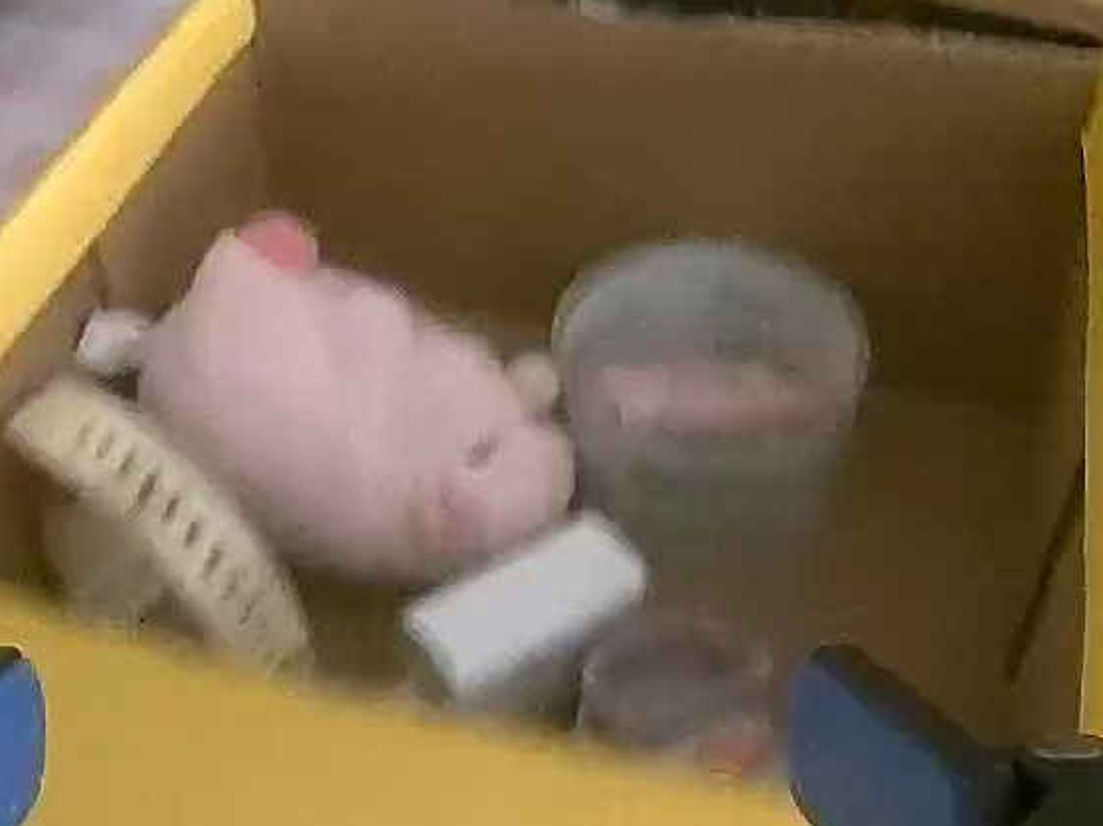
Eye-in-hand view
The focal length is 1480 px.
### To check whether a tray fits between them, you run a ruler from the white block at (528, 607) toward the pink plush toy. Which way in the picture does it point, left or right?
left

### Making a two-panel strip of the white block at (528, 607) and the pink plush toy arranged as they are in the photo, which panel goes on the right, the pink plush toy or the white block at (528, 607)?
the white block

### From the viewpoint of someone looking back toward the camera, is the tape roll on their right or left?
right

